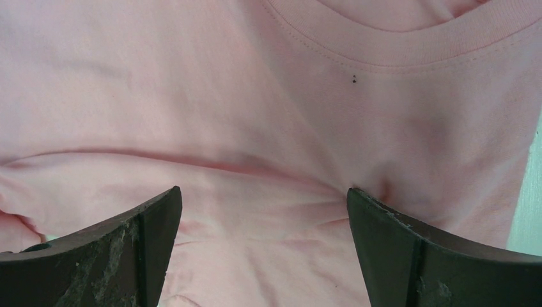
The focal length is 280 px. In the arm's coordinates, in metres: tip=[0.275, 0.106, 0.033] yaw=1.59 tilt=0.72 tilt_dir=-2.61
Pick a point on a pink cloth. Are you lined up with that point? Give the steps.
Pink cloth: at (255, 160)
Going straight down, the gripper lands at: (277, 181)
Error right in the image ≈ -0.014 m
Error up in the image ≈ 0.011 m
Image right, in the arm's axes = (cos(yaw), sin(yaw)) = (cos(1.59), sin(1.59)) = (-0.019, 1.000)
Image up, in the arm's axes = (-sin(yaw), cos(yaw)) = (-1.000, -0.019)
Move = error right * image right + error up * image up = -0.014 * (-0.019, 1.000) + 0.011 * (-1.000, -0.019) = (-0.011, -0.014) m
Target = tip + move = (0.275, 0.106) + (-0.011, -0.014) = (0.264, 0.092) m
Length of the move = sqrt((-0.011)^2 + (-0.014)^2) = 0.018 m
Lined up (within 0.02 m)? 0.018 < 0.02, so yes
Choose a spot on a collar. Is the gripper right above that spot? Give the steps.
Collar: at (408, 47)
Going straight down, the gripper lands at: (277, 181)
Error right in the image ≈ 0.063 m
Error up in the image ≈ 0.074 m
Image right, in the arm's axes = (cos(yaw), sin(yaw)) = (cos(1.59), sin(1.59)) = (-0.019, 1.000)
Image up, in the arm's axes = (-sin(yaw), cos(yaw)) = (-1.000, -0.019)
Move = error right * image right + error up * image up = 0.063 * (-0.019, 1.000) + 0.074 * (-1.000, -0.019) = (-0.075, 0.062) m
Target = tip + move = (0.275, 0.106) + (-0.075, 0.062) = (0.200, 0.168) m
Length of the move = sqrt((-0.075)^2 + 0.062^2) = 0.097 m
Lined up (within 0.02 m)? 0.097 >= 0.02, so no
